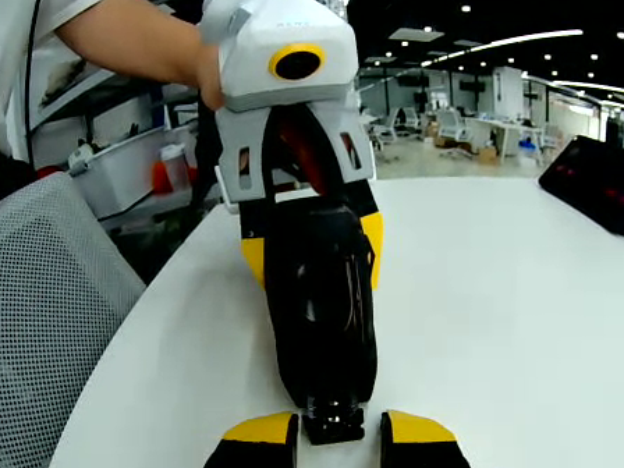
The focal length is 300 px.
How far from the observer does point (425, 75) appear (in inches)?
191.15

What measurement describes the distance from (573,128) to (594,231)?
5.496m

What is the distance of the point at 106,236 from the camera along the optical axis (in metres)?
0.271

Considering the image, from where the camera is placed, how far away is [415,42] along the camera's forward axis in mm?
4535

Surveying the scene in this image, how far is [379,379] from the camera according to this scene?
0.467 ft

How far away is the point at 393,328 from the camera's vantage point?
0.178m

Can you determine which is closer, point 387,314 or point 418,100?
point 387,314

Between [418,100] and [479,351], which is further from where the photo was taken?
[418,100]

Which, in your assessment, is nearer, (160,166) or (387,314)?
(387,314)

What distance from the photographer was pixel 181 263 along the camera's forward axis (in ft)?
1.046

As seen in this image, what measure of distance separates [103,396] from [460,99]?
618.8cm

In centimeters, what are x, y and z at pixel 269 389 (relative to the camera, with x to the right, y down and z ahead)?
(-2.6, 8.6, 14.8)

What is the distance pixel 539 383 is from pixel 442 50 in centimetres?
619.5

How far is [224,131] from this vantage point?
6.78 inches

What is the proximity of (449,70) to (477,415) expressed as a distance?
6203mm

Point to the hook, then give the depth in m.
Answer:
(333, 424), 0.109 m

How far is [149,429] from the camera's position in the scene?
122 millimetres

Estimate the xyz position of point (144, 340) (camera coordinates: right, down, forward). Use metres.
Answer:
(-0.137, 0.080, 0.198)
